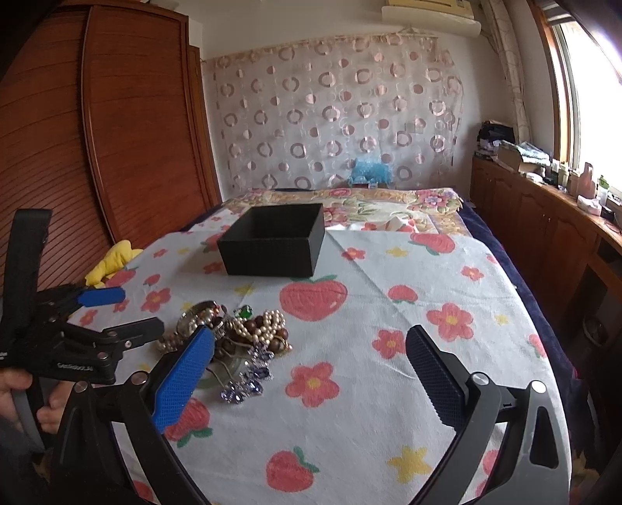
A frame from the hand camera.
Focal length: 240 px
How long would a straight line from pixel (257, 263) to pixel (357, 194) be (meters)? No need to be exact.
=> Approx. 1.20 metres.
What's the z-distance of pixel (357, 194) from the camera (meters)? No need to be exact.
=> Approx. 1.38 metres.
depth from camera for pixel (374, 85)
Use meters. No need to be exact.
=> Approx. 1.55 metres.
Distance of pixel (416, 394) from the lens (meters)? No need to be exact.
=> Approx. 0.16 metres.
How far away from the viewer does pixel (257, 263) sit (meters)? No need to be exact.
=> Approx. 0.31 metres.
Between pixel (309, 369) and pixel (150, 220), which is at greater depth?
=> Pixel (150, 220).
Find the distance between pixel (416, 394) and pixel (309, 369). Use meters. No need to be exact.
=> Approx. 0.09 metres.
